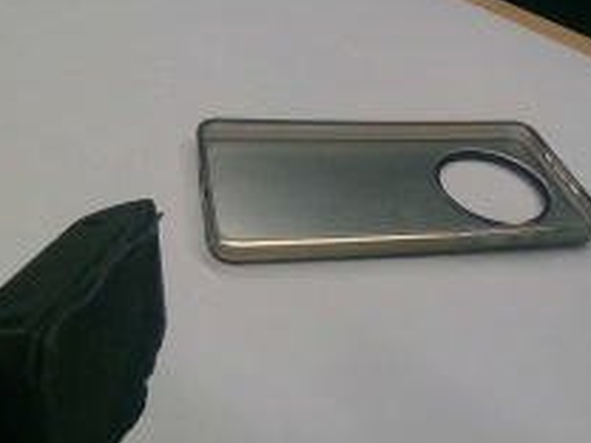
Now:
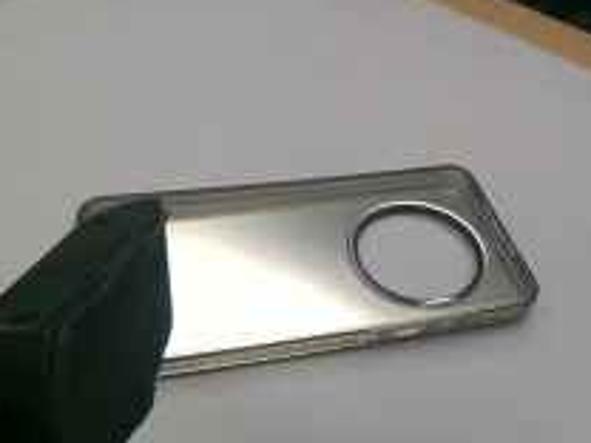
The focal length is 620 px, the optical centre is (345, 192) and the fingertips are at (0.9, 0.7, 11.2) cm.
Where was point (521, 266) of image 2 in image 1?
[585, 200]
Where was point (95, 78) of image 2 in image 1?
[181, 36]
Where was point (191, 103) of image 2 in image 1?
[273, 61]
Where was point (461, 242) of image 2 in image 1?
[528, 184]
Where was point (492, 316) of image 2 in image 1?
[564, 234]
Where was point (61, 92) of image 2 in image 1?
[151, 45]
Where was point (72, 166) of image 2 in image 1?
[162, 108]
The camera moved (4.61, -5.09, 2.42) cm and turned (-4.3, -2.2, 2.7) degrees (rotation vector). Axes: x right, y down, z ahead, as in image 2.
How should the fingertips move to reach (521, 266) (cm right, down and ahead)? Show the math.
Same point in image 1: (585, 200)
Lens distortion: small
Corrected for the turn = (585, 200) rotated by (4.3, 2.2, -2.7) degrees = (612, 141)
Shift in y = 141 − 266 = -125 px
Pixels from centre = 141 − 192 = -51 px
Depth = (focal length × move down − pixels from centre × move ahead) / shift = (620 × (-5.09) − (-51) × 2.42) / (-125) = (-3155.8 − (-123.42)) / (-125) = -3032.38 / (-125) = 24.3 cm
Right of the camera = (x − centre x) × depth / focal length = (521 − 345) × 24.3 / 620 = 6.9 cm
Down from the camera = (y − centre y) × depth / focal length = (266 − 192) × 24.3 / 620 = 2.9 cm
Offset = (right, down, depth) − fingertips = (6.9, 2.9, 24.3) − (0.9, 0.7, 11.2) = (6.0, 2.2, 13.1) cm
If I closed now, would that point be between the fingertips? no
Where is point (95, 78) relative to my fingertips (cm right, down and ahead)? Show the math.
Same point in image 1: (181, 36)
Lens distortion: small
Corrected for the turn = (181, 36) rotated by (4.3, 2.2, -2.7) degrees = (195, -5)
Shift in x = 195 − 95 = 100 px
Pixels from centre = 195 − 345 = -150 px
Depth = (focal length × move right − pixels from centre × move ahead) / shift = (620 × 4.61 − (-150) × 2.42) / 100 = (2858.2 − (-363)) / 100 = 3221.2 / 100 = 32.2 cm
Right of the camera = (x − centre x) × depth / focal length = (95 − 345) × 32.2 / 620 = -13.0 cm
Down from the camera = (y − centre y) × depth / focal length = (78 − 192) × 32.2 / 620 = -5.9 cm
Offset = (right, down, depth) − fingertips = (-13.0, -5.9, 32.2) − (0.9, 0.7, 11.2) = (-13.9, -6.6, 21.0) cm
If I closed now, would that point be between the fingertips? no
